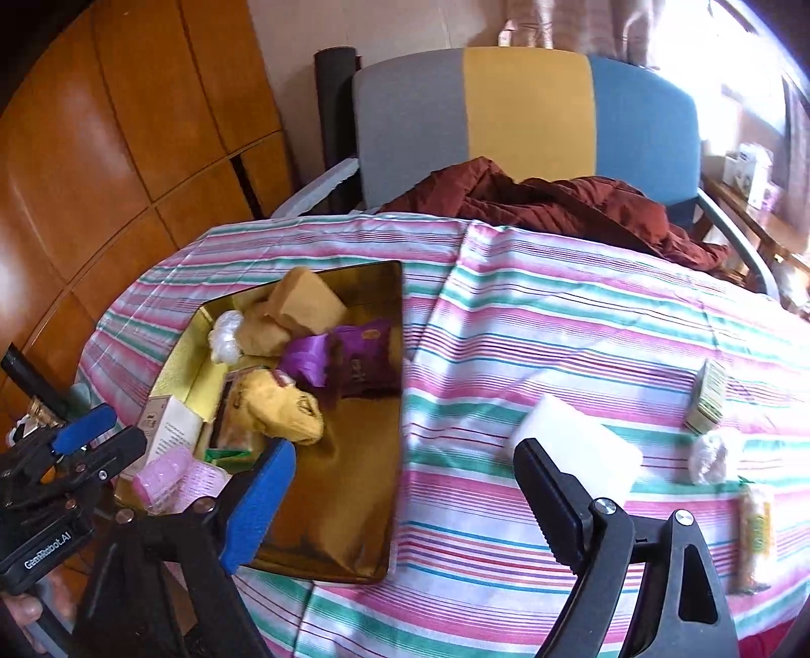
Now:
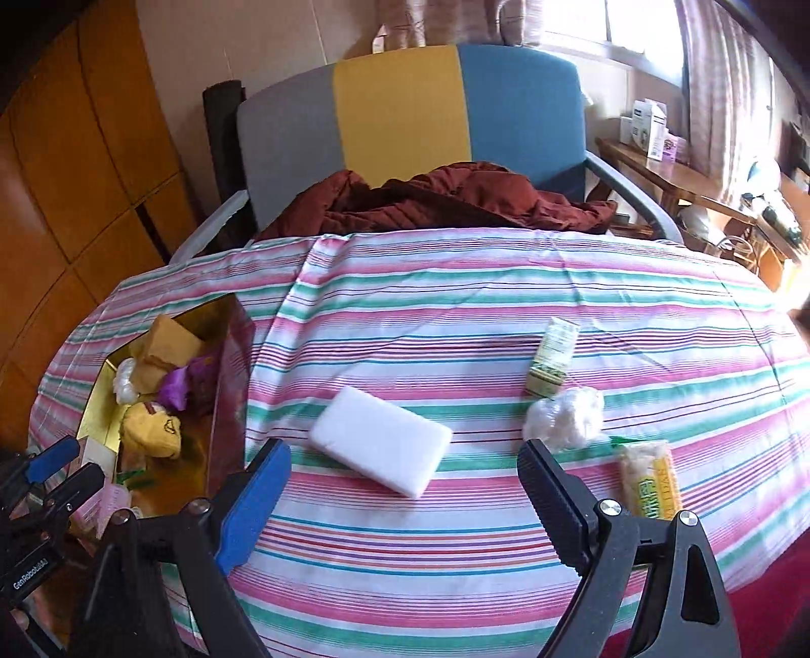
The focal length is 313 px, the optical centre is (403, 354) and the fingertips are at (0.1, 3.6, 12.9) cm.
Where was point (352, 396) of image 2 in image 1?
[555, 405]
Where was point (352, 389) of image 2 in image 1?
[553, 397]
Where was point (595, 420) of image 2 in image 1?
[734, 460]
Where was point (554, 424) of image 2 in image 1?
[714, 459]
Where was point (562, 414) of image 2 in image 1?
[721, 451]
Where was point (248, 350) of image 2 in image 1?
[405, 329]
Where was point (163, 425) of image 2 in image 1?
[296, 403]
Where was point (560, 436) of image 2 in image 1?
[715, 470]
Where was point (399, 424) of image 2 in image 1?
[602, 442]
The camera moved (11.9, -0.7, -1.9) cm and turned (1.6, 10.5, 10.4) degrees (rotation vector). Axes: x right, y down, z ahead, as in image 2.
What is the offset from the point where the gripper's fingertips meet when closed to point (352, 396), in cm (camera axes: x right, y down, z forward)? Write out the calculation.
Match in image 1: (555, 405)
Lens distortion: too large to triangulate
Depth ~ 24.4 cm
Right of the camera = (x - centre x) * depth / focal length = (352 - 403) * 24.4 / 313 = -4.0 cm
Down from the camera = (y - centre y) * depth / focal length = (396 - 354) * 24.4 / 313 = 3.3 cm
From the fingertips = (right, down, depth) - fingertips = (-4.0, 3.3, 24.4) - (0.1, 3.6, 12.9) = (-4.1, -0.3, 11.5) cm
If I closed now, would that point be between the fingertips? no
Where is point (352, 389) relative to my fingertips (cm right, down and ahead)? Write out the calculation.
Match in image 1: (553, 397)
Lens distortion: too large to triangulate
Depth ~ 25.0 cm
Right of the camera = (x - centre x) * depth / focal length = (352 - 403) * 25.0 / 313 = -4.1 cm
Down from the camera = (y - centre y) * depth / focal length = (389 - 354) * 25.0 / 313 = 2.8 cm
From the fingertips = (right, down, depth) - fingertips = (-4.1, 2.8, 25.0) - (0.1, 3.6, 12.9) = (-4.2, -0.8, 12.1) cm
If I closed now, would that point be between the fingertips? no
